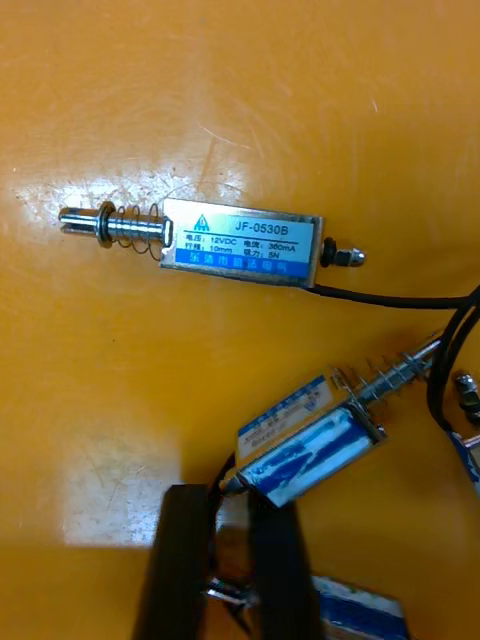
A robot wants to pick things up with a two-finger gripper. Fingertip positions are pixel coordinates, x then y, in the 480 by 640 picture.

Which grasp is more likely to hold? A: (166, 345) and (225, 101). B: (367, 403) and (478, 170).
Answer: A

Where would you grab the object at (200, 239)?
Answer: [[184, 314], [201, 144]]

